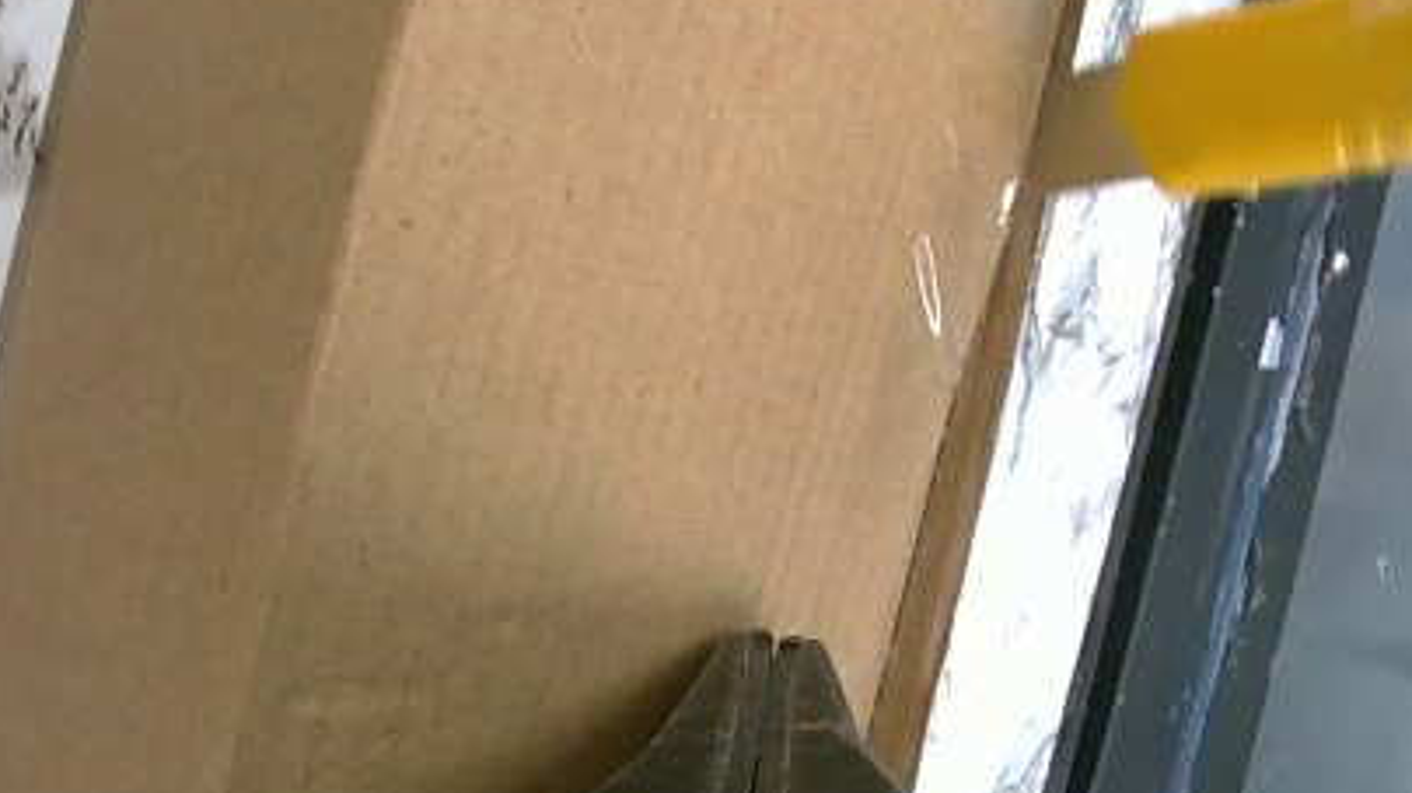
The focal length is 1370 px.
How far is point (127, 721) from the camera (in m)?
0.102
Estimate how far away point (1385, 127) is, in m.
0.152
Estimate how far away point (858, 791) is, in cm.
9.9
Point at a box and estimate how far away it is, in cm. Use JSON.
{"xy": [564, 26], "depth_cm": 10.8}
